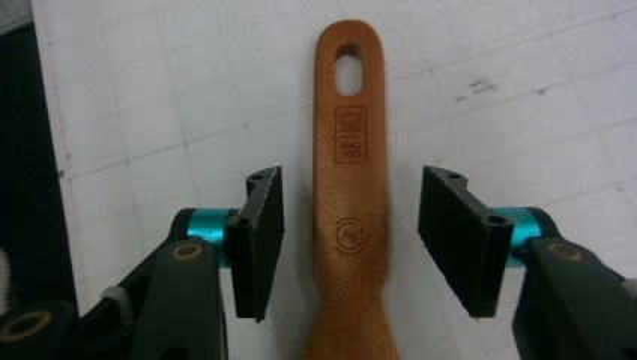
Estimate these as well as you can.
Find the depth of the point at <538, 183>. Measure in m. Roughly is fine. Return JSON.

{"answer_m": 0.11}

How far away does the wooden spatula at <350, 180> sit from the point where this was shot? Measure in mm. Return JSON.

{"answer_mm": 108}

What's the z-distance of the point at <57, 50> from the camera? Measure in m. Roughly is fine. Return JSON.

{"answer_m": 0.13}

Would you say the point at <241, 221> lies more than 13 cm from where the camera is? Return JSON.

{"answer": false}

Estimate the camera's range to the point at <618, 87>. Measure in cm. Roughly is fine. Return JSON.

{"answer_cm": 12}

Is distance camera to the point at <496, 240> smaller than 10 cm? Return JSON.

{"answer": true}

